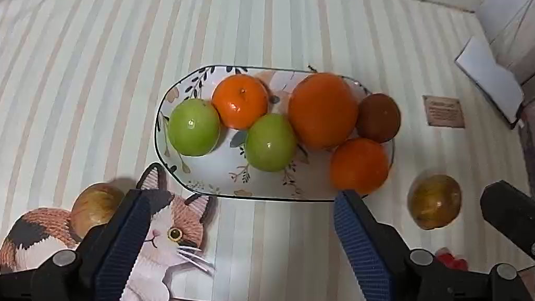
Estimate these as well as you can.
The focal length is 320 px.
Q: Looking at the green apple at pixel (271, 139), how wide is it?
A) 6 mm B) 52 mm C) 26 mm D) 13 mm
A: B
Q: From the camera, how far is the oval floral-patterned plate at pixel (222, 172)?
A) 751 mm B) 354 mm
A: B
Q: Can you estimate how far the oval floral-patterned plate at pixel (222, 172) is from the green apple at pixel (271, 139)?
A) 74 mm B) 15 mm C) 44 mm D) 26 mm
A: A
